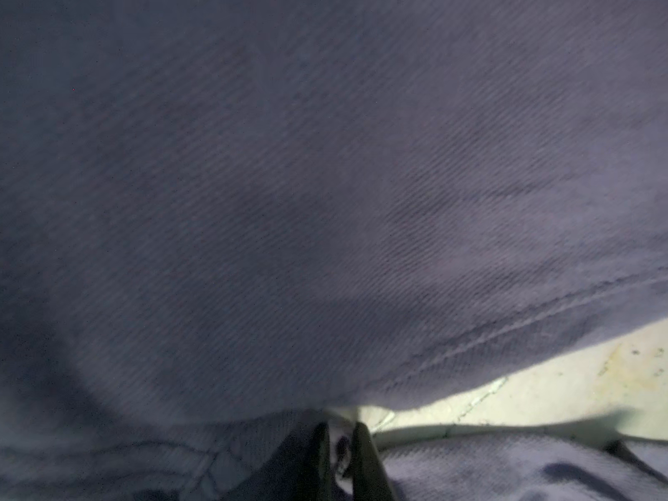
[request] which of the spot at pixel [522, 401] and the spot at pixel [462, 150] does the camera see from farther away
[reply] the spot at pixel [522, 401]
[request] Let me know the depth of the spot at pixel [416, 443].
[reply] 0.097 m
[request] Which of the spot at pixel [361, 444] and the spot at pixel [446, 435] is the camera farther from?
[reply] the spot at pixel [446, 435]
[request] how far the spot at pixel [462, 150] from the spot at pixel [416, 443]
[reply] 0.092 m
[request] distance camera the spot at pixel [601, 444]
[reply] 0.116 m
